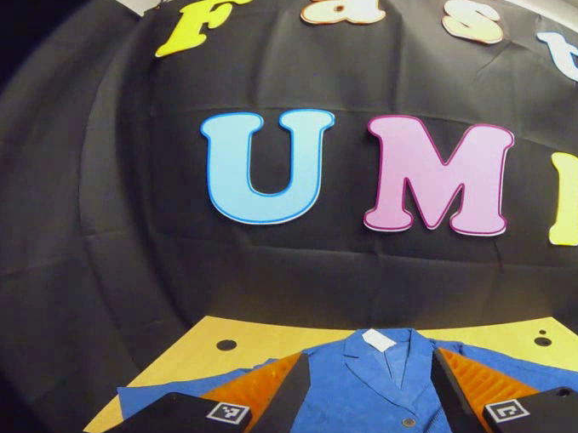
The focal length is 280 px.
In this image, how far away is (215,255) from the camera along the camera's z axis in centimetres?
68.5

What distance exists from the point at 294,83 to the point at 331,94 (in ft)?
0.31

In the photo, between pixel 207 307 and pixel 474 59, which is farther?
pixel 207 307

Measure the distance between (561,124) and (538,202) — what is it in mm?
269

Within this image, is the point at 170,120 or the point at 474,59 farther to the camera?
the point at 170,120

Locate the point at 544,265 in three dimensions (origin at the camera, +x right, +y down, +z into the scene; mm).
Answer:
(669, 140, 475)

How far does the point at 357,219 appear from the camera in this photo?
59.7 cm

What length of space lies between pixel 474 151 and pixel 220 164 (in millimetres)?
594

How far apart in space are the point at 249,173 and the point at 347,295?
40.7 cm

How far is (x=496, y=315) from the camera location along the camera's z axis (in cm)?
52.9

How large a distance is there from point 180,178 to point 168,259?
250 millimetres

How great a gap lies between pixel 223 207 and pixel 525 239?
0.76 m

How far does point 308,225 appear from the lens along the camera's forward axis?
0.62 metres

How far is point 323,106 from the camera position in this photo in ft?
1.89

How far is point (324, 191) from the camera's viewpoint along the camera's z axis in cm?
60.5

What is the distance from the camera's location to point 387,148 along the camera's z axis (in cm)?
54.6

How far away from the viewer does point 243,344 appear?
21.72 inches

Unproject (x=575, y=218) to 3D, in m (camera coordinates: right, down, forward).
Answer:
(0.727, -0.019, 0.409)

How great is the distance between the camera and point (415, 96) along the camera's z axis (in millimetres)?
523

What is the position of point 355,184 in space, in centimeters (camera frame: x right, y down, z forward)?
(14.5, -8.3, 58.9)
